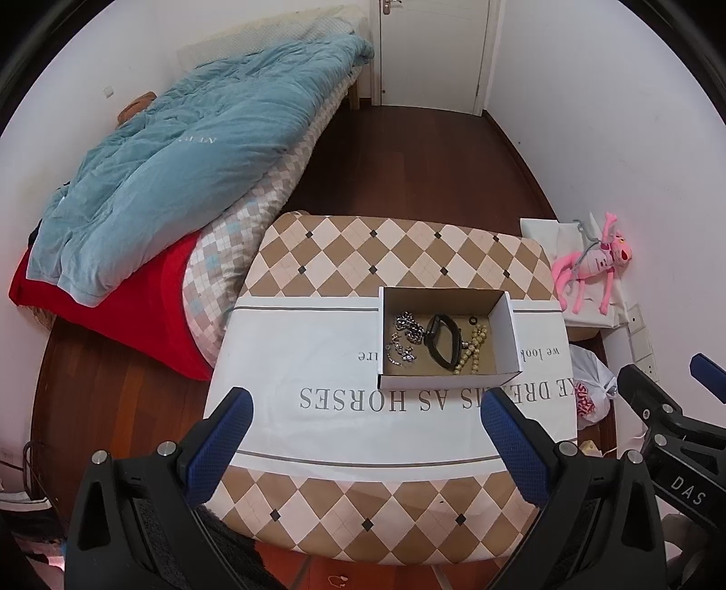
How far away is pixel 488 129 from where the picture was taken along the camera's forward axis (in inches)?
67.34

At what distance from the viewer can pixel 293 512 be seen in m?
0.283

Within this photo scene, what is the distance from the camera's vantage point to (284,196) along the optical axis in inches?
24.91

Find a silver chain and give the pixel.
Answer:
[408,326]

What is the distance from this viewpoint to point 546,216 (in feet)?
3.820

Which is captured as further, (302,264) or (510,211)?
(510,211)

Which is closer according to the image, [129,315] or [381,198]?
[129,315]

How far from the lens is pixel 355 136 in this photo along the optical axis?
157.1cm

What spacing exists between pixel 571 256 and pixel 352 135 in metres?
1.488

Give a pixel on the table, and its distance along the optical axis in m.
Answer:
(363, 253), 0.484 m

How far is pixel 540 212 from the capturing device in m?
1.213

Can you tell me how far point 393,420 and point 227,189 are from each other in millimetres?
517

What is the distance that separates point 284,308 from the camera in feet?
1.421

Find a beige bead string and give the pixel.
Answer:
(473, 348)

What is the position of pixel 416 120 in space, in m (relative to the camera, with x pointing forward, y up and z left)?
(1.717, 1.400, -0.388)

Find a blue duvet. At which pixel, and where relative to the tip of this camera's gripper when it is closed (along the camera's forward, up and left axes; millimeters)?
(190, 159), offset (282, 329, 344)

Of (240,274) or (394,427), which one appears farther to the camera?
(240,274)

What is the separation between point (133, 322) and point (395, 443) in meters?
0.625

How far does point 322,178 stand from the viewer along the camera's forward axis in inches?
52.28

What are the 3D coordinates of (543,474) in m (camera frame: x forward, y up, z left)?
(0.056, -0.047, -0.050)

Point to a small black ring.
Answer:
[474,320]

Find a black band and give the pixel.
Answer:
(441,341)

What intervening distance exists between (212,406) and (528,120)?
6.308ft
